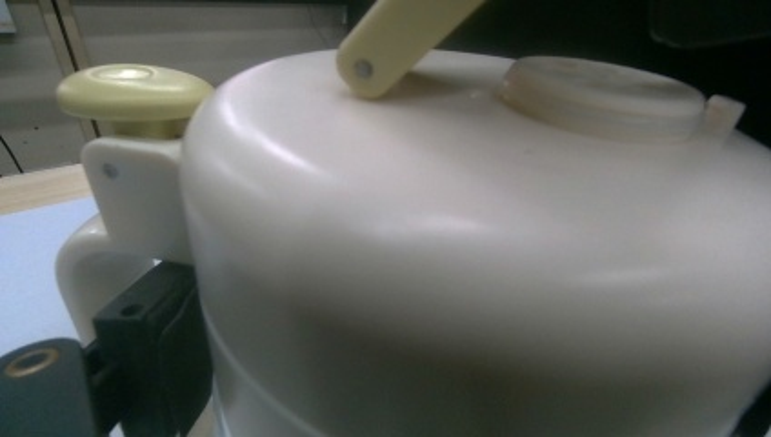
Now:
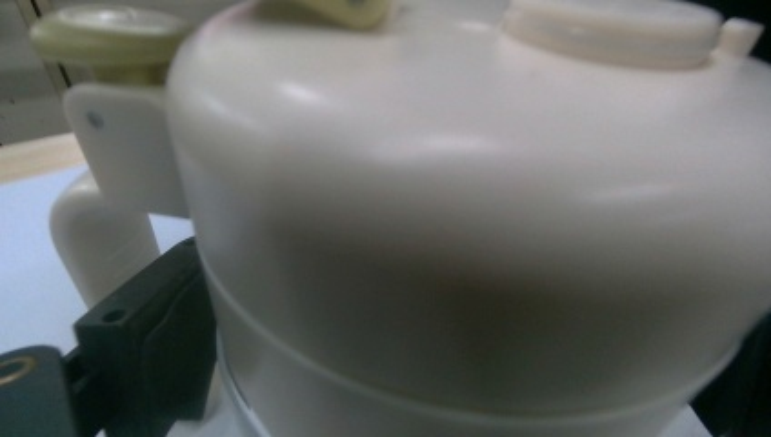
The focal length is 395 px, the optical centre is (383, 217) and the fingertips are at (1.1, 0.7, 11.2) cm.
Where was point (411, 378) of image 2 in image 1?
out of view
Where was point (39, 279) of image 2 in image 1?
[37, 310]
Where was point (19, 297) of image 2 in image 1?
[15, 328]
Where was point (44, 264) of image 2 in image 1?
[44, 295]
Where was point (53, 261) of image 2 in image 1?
[54, 297]
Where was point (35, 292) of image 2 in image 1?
[32, 323]
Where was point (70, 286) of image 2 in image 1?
[67, 323]
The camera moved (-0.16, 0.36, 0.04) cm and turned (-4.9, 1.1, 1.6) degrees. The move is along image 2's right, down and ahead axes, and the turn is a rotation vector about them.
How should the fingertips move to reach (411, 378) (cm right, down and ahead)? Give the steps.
Same point in image 1: out of view, so can't triangulate
Depth: about 5.3 cm
Right of the camera = (x - centre x) * depth / focal length = (411 - 383) * 5.3 / 395 = 0.4 cm
Down from the camera = (y - centre y) * depth / focal length = (378 - 217) * 5.3 / 395 = 2.2 cm
From the fingertips = (right, down, depth) - fingertips = (0.4, 2.2, 5.3) - (1.1, 0.7, 11.2) = (-0.7, 1.5, -5.9) cm
Would closing now pinch that exact spot? no
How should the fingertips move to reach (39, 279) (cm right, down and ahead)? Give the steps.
Same point in image 1: (37, 310)
Lens distortion: small
Without the rotation = (37, 310) rotated by (4.9, -1.1, -1.6) degrees = (32, 286)
Shift in x = 32 - 39 = -7 px, too small to triangulate
Depth: about 15.3 cm
Right of the camera: about -13.5 cm
Down from the camera: about 2.4 cm
From the fingertips = (right, down, depth) - fingertips = (-13.5, 2.4, 15.3) - (1.1, 0.7, 11.2) = (-14.6, 1.7, 4.1) cm
Would closing now pinch that exact spot? no
